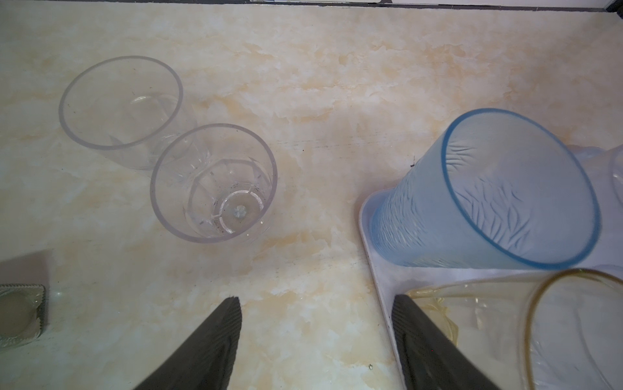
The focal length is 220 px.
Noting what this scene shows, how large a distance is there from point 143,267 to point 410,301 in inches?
9.26

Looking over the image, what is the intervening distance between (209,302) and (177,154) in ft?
0.422

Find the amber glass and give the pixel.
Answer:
(539, 331)

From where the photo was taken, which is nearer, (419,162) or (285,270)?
(419,162)

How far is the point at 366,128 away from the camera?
0.947ft

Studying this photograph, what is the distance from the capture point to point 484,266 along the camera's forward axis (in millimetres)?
120

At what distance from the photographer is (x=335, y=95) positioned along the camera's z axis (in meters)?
0.304

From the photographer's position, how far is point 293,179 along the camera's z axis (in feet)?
0.829

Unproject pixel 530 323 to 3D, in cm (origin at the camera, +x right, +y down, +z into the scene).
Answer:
(8.6, 5.2, 8.7)

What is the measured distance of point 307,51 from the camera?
32.8 cm

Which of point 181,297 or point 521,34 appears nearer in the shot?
point 181,297

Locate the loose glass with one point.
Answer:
(214, 184)

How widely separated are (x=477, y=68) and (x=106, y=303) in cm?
55.2

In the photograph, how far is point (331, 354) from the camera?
196 mm

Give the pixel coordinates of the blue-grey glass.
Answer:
(488,192)

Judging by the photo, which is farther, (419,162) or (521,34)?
(521,34)

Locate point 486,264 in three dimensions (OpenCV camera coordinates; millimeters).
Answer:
(89, 38, 112)

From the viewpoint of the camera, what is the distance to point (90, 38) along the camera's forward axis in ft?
0.968

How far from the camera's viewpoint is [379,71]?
329 millimetres

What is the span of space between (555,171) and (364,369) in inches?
7.86
